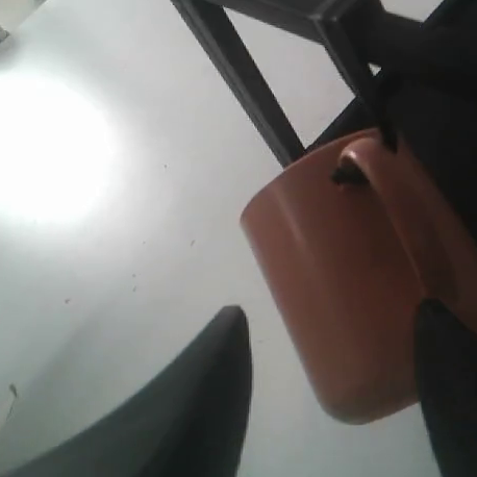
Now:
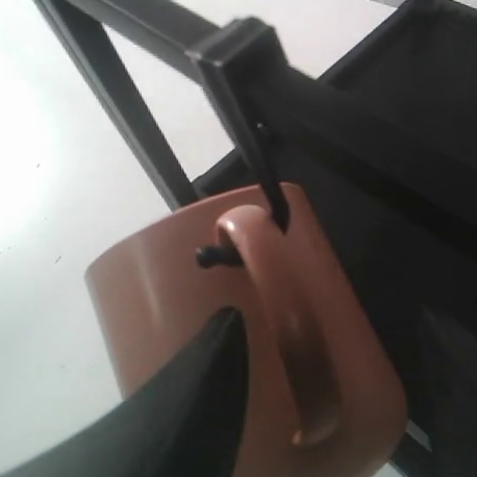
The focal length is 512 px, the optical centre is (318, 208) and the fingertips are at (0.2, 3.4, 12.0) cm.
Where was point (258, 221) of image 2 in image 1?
[374, 147]
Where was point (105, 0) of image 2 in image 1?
out of view
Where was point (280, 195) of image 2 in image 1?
[390, 124]
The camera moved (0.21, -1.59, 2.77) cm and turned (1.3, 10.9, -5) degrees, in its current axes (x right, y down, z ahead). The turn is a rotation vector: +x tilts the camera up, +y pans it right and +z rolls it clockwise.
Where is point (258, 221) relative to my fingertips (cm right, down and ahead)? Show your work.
Match in image 1: (374, 147)
Lens distortion: small
With the camera's turn undone = (374, 147) rotated by (-1.3, -10.9, 5) degrees = (281, 160)
Disparity in y = 160 - 221 = -61 px
Pixels from centre = 160 - 208 = -48 px
Depth = (focal length × move down - pixels from centre × move ahead) / disparity = (512 × (-1.59) - (-48) × 2.77) / (-61) = (-814.08 - (-132.96)) / (-61) = -681.12 / (-61) = 11.2 cm
Right of the camera = (x - centre x) × depth / focal length = (258 - 318) × 11.2 / 512 = -1.3 cm
Down from the camera = (y - centre y) × depth / focal length = (221 - 208) × 11.2 / 512 = 0.3 cm
From the fingertips = (right, down, depth) - fingertips = (-1.3, 0.3, 11.2) - (0.2, 3.4, 12.0) = (-1.5, -3.1, -0.8) cm
Between the fingers? no
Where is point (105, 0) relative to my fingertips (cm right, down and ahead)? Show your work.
Match in image 1: out of view, so can't triangulate
Estimated depth ≈ 10.9 cm
Right of the camera = (x - centre x) × depth / focal length = (105 - 318) × 10.9 / 512 = -4.5 cm
Down from the camera = (y - centre y) × depth / focal length = (0 - 208) × 10.9 / 512 = -4.4 cm
From the fingertips = (right, down, depth) - fingertips = (-4.5, -4.4, 10.9) - (0.2, 3.4, 12.0) = (-4.7, -7.8, -1.1) cm
Between the fingers? no
